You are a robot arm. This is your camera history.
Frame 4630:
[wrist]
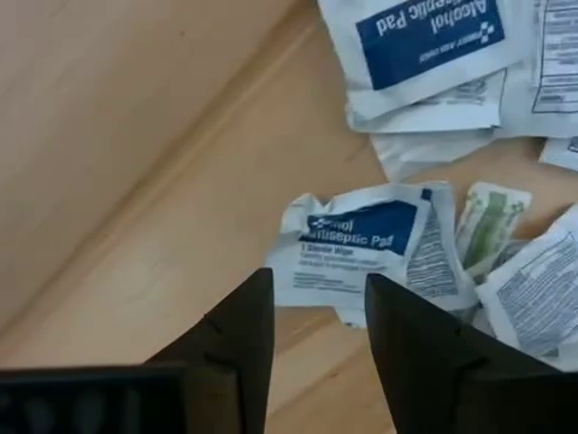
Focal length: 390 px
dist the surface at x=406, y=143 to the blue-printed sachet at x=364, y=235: 31 mm
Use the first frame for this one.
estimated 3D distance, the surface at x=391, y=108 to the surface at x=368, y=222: 35 mm
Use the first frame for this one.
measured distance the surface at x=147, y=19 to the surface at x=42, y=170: 55 mm
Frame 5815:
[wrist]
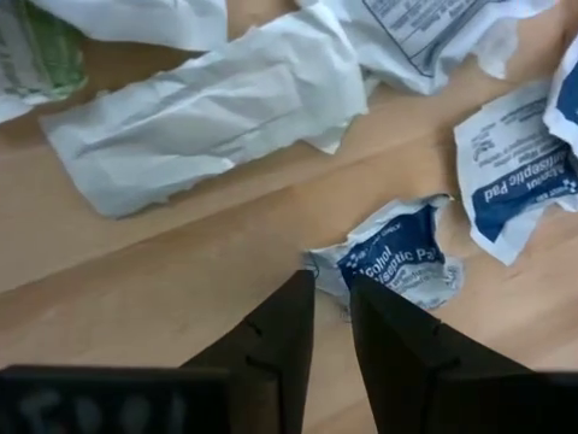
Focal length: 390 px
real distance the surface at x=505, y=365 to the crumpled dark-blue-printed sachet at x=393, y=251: 46 mm
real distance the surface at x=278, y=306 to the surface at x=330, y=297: 29 mm
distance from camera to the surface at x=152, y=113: 64 mm
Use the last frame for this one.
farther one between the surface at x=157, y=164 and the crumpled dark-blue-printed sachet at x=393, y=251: the crumpled dark-blue-printed sachet at x=393, y=251
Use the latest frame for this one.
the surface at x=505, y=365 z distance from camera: 60 mm
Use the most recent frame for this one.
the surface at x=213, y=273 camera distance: 91 mm
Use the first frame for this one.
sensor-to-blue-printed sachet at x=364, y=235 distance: 125 mm
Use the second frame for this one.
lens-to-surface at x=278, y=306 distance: 82 mm
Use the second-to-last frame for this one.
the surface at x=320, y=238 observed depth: 127 mm
